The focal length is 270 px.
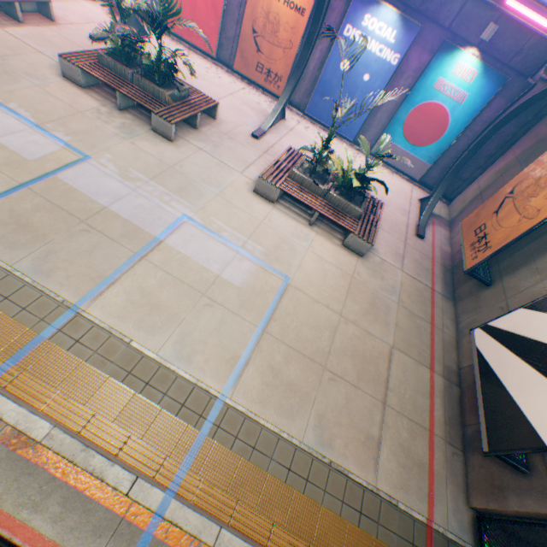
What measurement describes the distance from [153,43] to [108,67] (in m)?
5.28

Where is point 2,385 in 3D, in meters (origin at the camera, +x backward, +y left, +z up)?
(-3.91, 3.87, -1.59)

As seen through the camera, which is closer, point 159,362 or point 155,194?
point 159,362

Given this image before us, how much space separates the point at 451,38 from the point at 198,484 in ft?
47.8

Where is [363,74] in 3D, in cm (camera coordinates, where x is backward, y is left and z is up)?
(-1103, -364, 801)

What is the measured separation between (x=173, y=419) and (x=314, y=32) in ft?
41.3

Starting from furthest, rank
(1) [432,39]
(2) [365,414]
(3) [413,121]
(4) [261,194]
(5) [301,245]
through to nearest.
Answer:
(3) [413,121] > (1) [432,39] > (4) [261,194] > (5) [301,245] > (2) [365,414]

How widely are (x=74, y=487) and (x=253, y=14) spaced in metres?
15.5

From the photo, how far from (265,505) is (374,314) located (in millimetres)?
4821

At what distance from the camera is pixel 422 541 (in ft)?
15.2

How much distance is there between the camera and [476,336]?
607 cm

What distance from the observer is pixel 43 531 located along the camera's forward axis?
10.8ft

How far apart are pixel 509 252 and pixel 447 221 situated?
465 cm

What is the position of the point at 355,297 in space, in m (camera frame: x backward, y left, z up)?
(-7.35, -2.19, -0.65)

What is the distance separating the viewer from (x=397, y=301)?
7.86 meters

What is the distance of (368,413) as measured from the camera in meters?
5.59

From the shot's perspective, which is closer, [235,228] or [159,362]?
[159,362]

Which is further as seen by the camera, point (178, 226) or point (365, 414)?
point (178, 226)

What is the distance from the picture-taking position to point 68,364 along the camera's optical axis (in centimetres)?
433

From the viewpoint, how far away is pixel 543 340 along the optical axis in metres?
4.71

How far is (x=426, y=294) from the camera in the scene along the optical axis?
8.51 meters

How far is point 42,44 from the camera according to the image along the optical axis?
9094mm

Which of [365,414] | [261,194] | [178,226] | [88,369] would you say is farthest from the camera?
[261,194]
